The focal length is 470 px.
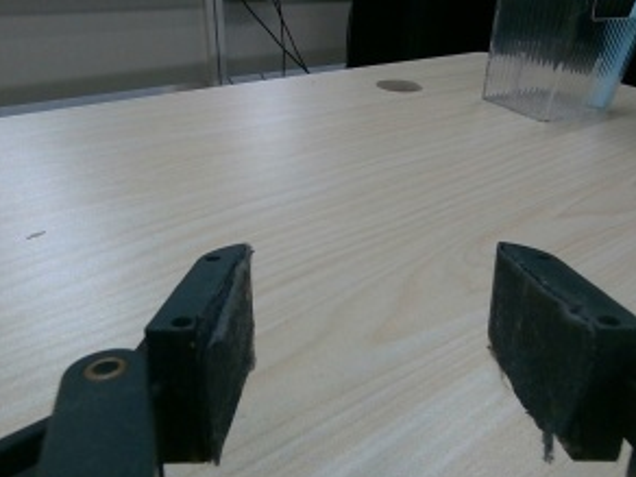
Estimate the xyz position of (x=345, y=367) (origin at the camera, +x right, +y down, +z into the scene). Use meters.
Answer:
(0.010, 0.048, 0.175)

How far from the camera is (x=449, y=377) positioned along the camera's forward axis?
17.1cm

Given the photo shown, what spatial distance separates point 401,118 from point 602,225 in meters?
0.19

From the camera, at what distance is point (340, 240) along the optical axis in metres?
0.24

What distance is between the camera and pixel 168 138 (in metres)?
0.35

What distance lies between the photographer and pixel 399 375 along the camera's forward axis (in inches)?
6.76

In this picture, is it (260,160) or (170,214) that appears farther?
(260,160)

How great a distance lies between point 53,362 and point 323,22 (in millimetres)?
1669

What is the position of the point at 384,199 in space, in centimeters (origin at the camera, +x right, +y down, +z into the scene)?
(4.0, -2.4, 28.5)

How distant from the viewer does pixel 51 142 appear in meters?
0.34

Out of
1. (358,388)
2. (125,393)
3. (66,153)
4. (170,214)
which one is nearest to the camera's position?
(125,393)

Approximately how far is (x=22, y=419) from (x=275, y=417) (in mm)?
81

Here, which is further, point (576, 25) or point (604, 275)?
point (576, 25)

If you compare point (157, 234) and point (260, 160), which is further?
point (260, 160)

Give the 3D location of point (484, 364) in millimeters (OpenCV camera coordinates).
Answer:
(63, 48, 177)

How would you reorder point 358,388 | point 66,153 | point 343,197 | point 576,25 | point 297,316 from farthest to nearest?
point 576,25, point 66,153, point 343,197, point 297,316, point 358,388

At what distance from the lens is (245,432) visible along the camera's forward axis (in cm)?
15.1

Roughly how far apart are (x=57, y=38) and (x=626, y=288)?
1377 millimetres

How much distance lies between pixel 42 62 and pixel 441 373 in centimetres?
137.2

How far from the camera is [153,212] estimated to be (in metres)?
0.26

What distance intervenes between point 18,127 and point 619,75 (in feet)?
1.66

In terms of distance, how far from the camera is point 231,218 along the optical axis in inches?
10.24

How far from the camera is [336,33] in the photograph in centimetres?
168.8
